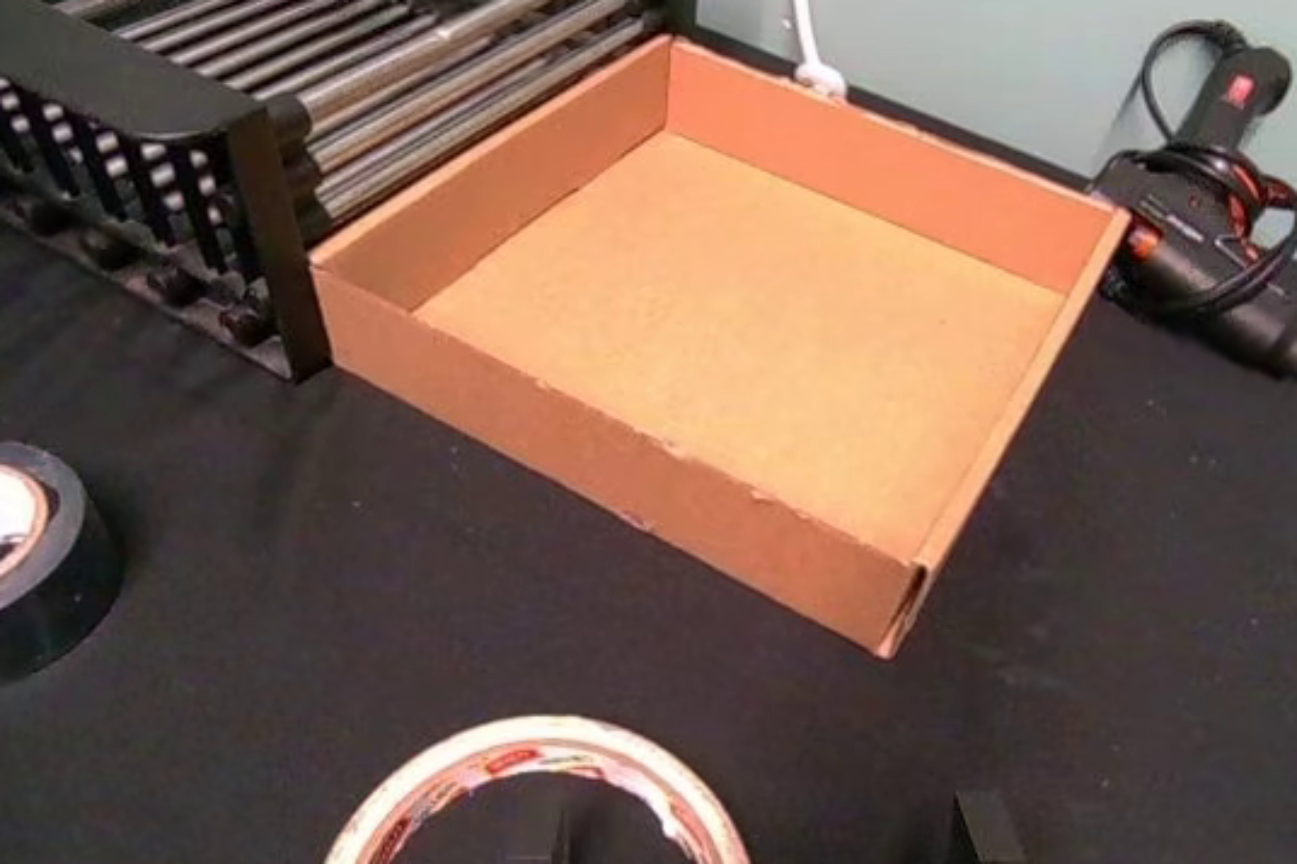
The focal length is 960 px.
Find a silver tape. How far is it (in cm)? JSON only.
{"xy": [56, 615], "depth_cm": 22.2}
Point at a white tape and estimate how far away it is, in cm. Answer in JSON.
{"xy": [538, 746], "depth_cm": 22.2}
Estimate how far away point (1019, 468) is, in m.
0.30
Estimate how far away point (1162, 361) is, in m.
0.35
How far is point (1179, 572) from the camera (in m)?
0.28
